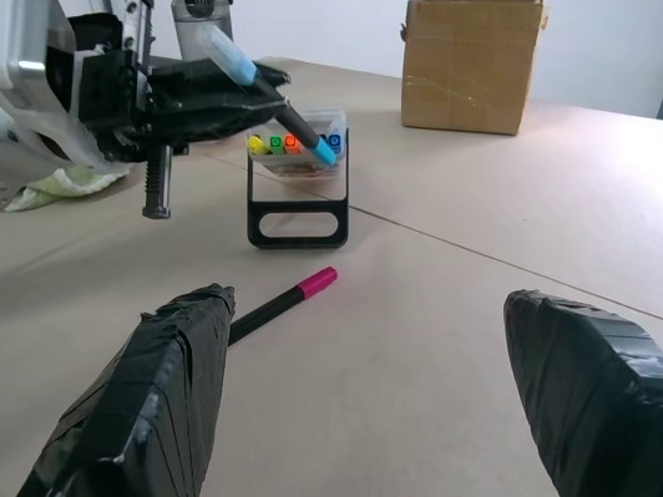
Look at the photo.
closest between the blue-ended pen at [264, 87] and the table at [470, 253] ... blue-ended pen
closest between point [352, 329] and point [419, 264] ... point [352, 329]
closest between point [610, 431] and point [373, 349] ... point [610, 431]
